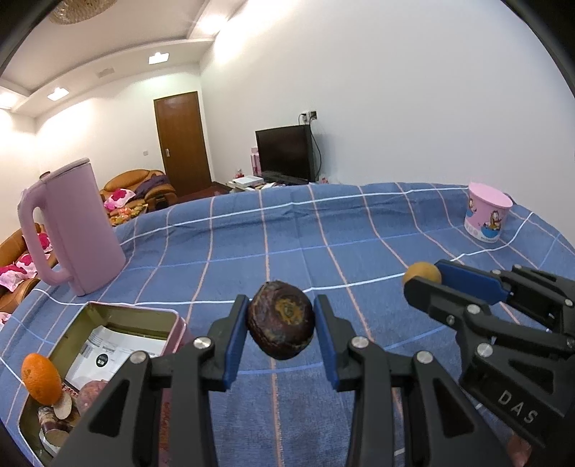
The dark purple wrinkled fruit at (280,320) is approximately 1.4in in width.
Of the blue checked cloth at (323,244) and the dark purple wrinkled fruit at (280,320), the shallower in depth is the dark purple wrinkled fruit.
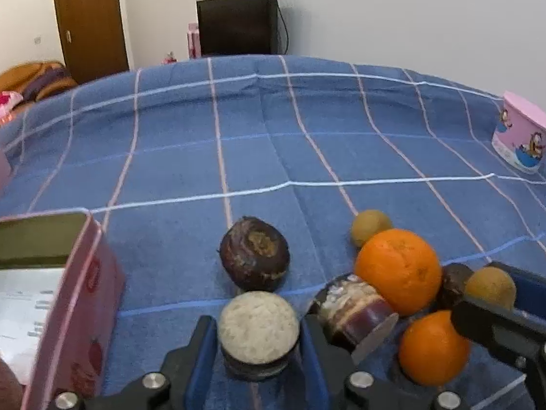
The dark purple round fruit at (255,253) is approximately 1.5in in width.
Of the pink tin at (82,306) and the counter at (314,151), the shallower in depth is the pink tin.
